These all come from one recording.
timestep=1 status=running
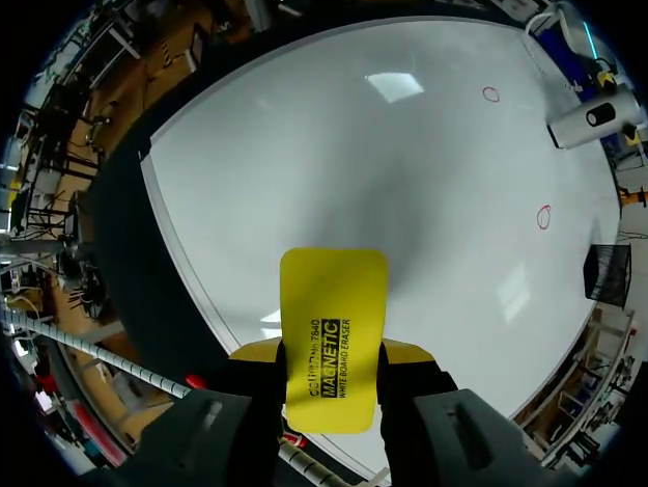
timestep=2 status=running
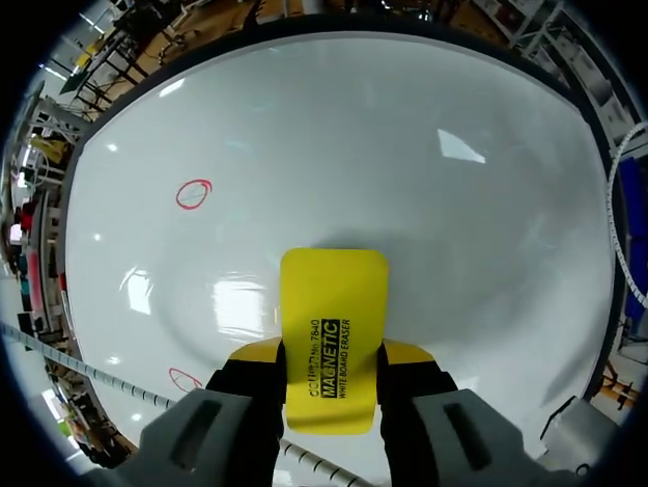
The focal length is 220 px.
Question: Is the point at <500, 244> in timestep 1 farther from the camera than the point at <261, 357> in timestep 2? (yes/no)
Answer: Yes.

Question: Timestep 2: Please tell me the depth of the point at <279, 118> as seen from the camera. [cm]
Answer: Approximately 13.2 centimetres.

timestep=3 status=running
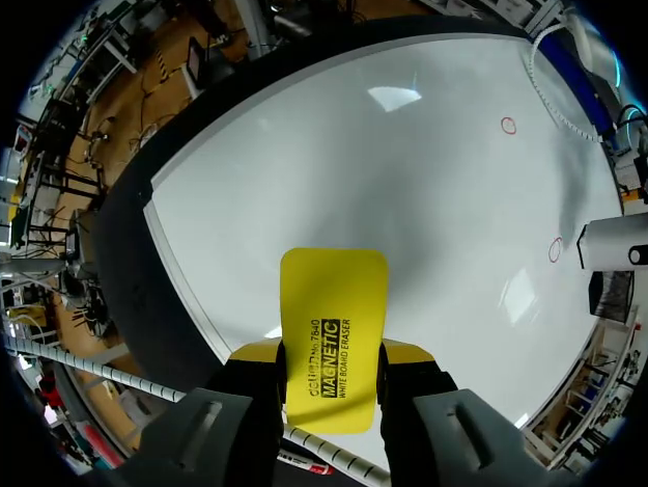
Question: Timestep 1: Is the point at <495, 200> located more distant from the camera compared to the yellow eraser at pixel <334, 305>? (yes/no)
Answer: Yes.

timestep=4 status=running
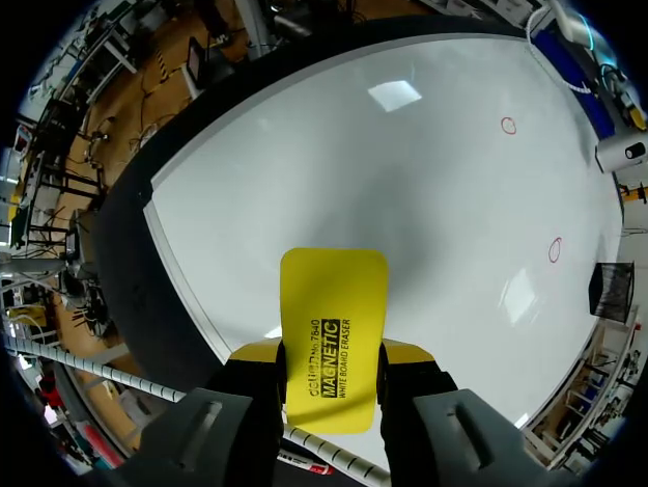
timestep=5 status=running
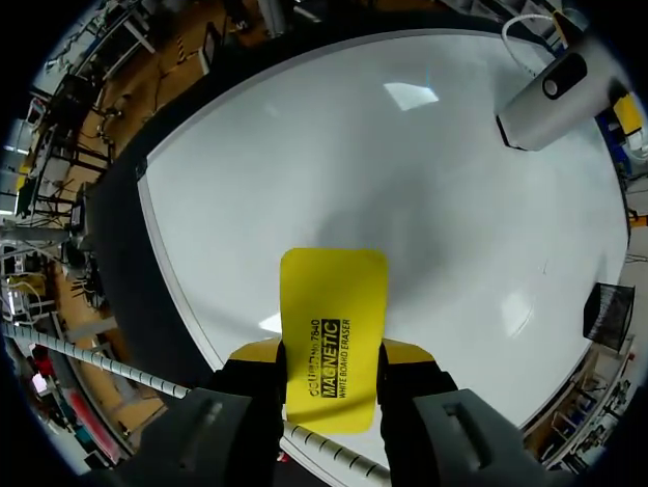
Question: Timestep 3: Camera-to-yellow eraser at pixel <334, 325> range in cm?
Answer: Approximately 8.6 centimetres.

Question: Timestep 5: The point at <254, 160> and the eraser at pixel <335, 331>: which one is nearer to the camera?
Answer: The eraser at pixel <335, 331>.

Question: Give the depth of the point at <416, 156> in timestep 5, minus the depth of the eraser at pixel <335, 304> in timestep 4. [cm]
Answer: 6.8 centimetres.

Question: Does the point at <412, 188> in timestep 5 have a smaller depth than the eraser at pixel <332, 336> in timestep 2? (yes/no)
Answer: No.

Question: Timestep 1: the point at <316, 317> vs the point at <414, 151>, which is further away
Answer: The point at <414, 151>.

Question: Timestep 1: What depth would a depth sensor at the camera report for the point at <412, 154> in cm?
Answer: Approximately 16.0 centimetres.

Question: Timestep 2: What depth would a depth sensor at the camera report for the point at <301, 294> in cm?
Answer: Approximately 8.8 centimetres.

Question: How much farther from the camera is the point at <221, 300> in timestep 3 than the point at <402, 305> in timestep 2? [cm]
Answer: 4.4 centimetres.

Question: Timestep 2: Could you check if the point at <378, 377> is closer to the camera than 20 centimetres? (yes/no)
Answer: Yes.

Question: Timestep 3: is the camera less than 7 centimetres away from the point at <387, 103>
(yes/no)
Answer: No.

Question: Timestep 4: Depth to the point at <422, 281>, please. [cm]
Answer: Approximately 15.6 centimetres.

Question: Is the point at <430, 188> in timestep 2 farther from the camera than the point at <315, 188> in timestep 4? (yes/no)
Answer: No.

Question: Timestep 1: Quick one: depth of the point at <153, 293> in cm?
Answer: Approximately 17.1 centimetres.

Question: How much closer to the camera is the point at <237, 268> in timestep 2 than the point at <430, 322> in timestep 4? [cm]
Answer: 2.4 centimetres.

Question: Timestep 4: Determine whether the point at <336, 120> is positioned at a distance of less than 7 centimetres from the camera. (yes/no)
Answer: No.

